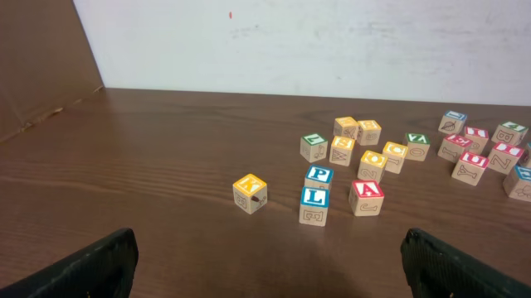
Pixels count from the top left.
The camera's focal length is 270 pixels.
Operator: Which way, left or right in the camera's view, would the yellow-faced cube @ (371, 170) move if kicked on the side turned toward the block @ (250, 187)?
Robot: right
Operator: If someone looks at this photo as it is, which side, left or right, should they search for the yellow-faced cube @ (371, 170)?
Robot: right
